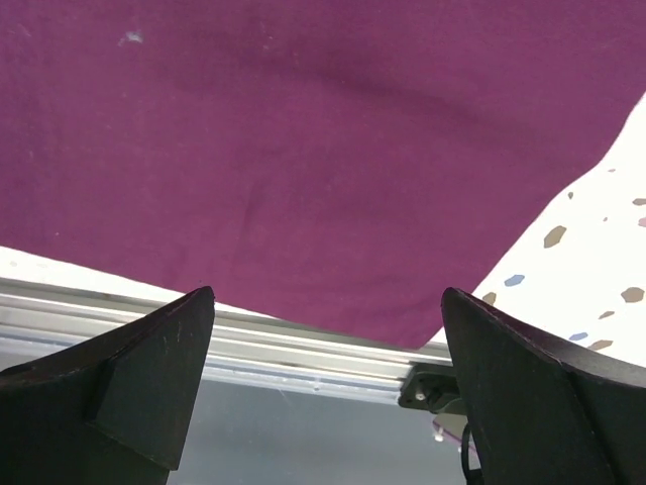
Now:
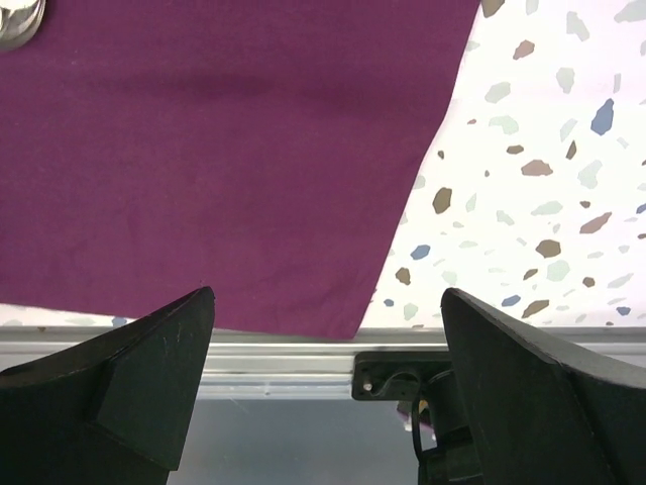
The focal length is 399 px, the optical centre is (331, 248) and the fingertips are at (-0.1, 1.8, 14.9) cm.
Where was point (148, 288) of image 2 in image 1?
[240, 274]
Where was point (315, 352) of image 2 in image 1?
[372, 356]
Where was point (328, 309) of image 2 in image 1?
[407, 319]
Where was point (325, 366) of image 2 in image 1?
[377, 370]
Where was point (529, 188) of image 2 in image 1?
[640, 239]
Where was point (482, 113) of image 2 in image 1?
[624, 165]
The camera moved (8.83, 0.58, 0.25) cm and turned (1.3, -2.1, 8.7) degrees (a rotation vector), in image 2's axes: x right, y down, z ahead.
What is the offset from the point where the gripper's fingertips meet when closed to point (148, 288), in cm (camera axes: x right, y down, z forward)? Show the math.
Same point in image 1: (240, 274)
Lens distortion: small
Without the rotation = (240, 274) rotated by (-1.3, 2.1, -8.7) degrees = (261, 295)
Parallax in x = 261 - 148 = 113 px
Pixels from centre = 261 - 331 = -70 px
Depth = (focal length × move right - pixels from centre × move ahead) / parallax = (399 × 8.83 - (-70) × 0.25) / 113 = (3523.17 - (-17.5)) / 113 = 3540.67 / 113 = 31.3 cm
Right of the camera = (x - centre x) × depth / focal length = (148 - 331) × 31.3 / 399 = -14.4 cm
Down from the camera = (y - centre y) × depth / focal length = (288 - 248) × 31.3 / 399 = 3.1 cm
From the fingertips = (right, down, depth) - fingertips = (-14.4, 3.1, 31.3) - (-0.1, 1.8, 14.9) = (-14.3, 1.3, 16.4) cm
Is that point where the fingertips would close? no
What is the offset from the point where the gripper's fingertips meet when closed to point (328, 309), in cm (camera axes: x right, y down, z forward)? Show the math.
Same point in image 1: (407, 319)
Lens distortion: small
Without the rotation = (407, 319) rotated by (-1.3, 2.1, -8.7) degrees = (433, 315)
Parallax in x = 433 - 328 = 105 px
Pixels from centre = 433 - 331 = 102 px
Depth = (focal length × move right - pixels from centre × move ahead) / parallax = (399 × 8.83 - 102 × 0.25) / 105 = (3523.17 - 25.5) / 105 = 3497.67 / 105 = 33.3 cm
Right of the camera = (x - centre x) × depth / focal length = (328 - 331) × 33.3 / 399 = -0.3 cm
Down from the camera = (y - centre y) × depth / focal length = (309 - 248) × 33.3 / 399 = 5.1 cm
From the fingertips = (right, down, depth) - fingertips = (-0.3, 5.1, 33.3) - (-0.1, 1.8, 14.9) = (-0.2, 3.3, 18.4) cm
Is that point where the fingertips would close? no
